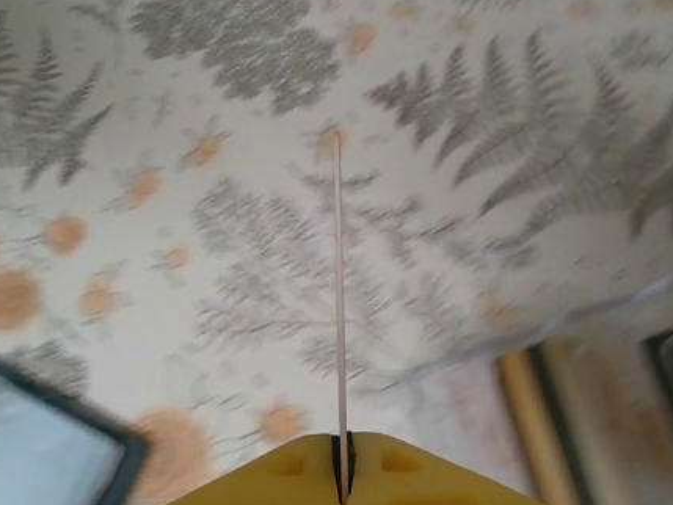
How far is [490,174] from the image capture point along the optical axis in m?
0.282

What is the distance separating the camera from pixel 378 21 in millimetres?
310

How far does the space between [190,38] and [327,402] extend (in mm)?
198

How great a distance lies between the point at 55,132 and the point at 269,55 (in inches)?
4.57

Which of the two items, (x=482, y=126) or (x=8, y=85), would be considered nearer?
(x=482, y=126)

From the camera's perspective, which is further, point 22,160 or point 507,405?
point 22,160

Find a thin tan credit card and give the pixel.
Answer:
(341, 298)

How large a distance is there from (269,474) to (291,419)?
18.7cm

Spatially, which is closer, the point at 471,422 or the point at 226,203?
the point at 471,422

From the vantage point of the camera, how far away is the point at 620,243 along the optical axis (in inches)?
10.54

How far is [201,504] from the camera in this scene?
72 mm

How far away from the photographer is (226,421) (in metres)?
0.263

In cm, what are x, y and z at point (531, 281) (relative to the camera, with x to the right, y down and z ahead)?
(8.4, 1.2, 26.7)

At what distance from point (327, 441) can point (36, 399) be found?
0.219 meters

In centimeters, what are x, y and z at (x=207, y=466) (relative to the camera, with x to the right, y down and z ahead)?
(-5.4, 8.9, 25.8)

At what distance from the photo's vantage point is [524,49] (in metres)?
0.298

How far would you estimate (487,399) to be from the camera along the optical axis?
0.835ft

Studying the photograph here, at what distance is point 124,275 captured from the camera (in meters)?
0.285
